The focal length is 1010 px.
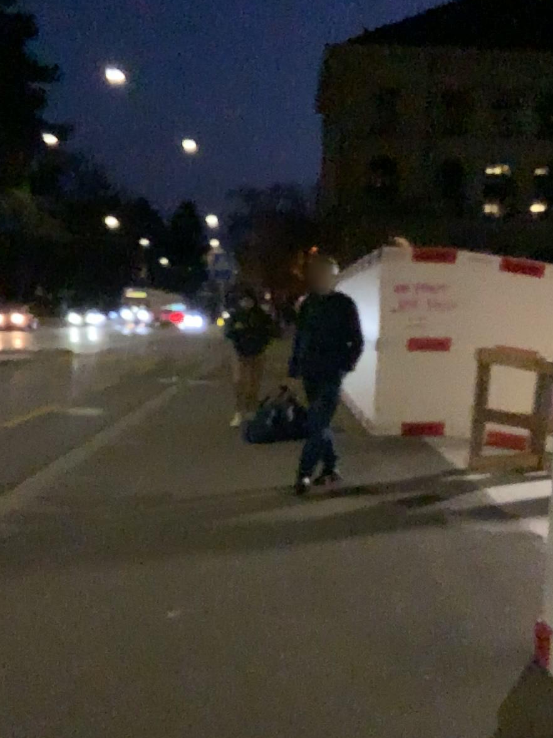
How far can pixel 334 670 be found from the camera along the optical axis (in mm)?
3807

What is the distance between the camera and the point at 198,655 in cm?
395

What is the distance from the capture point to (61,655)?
3.93 m

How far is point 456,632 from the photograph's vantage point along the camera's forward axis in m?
4.27

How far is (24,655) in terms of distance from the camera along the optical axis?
3926mm

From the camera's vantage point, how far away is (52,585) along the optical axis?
494cm
